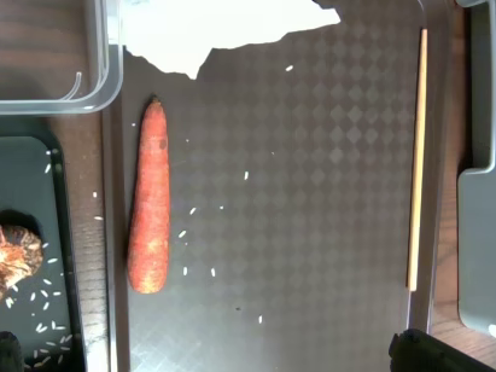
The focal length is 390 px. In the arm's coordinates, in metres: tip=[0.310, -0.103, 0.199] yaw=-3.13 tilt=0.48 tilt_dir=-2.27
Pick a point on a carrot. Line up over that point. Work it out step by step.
Carrot: at (150, 230)
Spot straight below the gripper: (120, 232)
Offset right in the picture: about 0.019 m
Offset up in the picture: about 0.005 m
Picture right, in the arm's axes = (cos(yaw), sin(yaw)) = (cos(-3.13), sin(-3.13)) = (-1.000, -0.012)
Picture up, in the arm's axes = (-sin(yaw), cos(yaw)) = (0.012, -1.000)
Move = offset right * picture right + offset up * picture up = 0.019 * (-1.000, -0.012) + 0.005 * (0.012, -1.000) = (-0.019, -0.005) m
Target = tip + move = (0.310, -0.103) + (-0.019, -0.005) = (0.291, -0.108) m
Distance to move = sqrt((-0.019)^2 + (-0.005)^2) = 0.01965 m
Lined up before the move (within 0.02 m)? 0.01965 < 0.02, so yes
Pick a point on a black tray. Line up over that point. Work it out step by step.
Black tray: at (249, 349)
Spot straight below the gripper: (120, 232)
Offset right in the picture: about 0.107 m
Offset up in the picture: about -0.105 m
Picture right, in the arm's axes = (cos(yaw), sin(yaw)) = (cos(-3.13), sin(-3.13)) = (-1.000, -0.012)
Picture up, in the arm's axes = (-sin(yaw), cos(yaw)) = (0.012, -1.000)
Move = offset right * picture right + offset up * picture up = 0.107 * (-1.000, -0.012) + (-0.105) * (0.012, -1.000) = (-0.108, 0.104) m
Target = tip + move = (0.310, -0.103) + (-0.108, 0.104) = (0.202, 0.001) m
Distance to move = sqrt((-0.108)^2 + 0.104^2) = 0.150 m
Lined up before the move (within 0.02 m)? 0.150 >= 0.02, so no
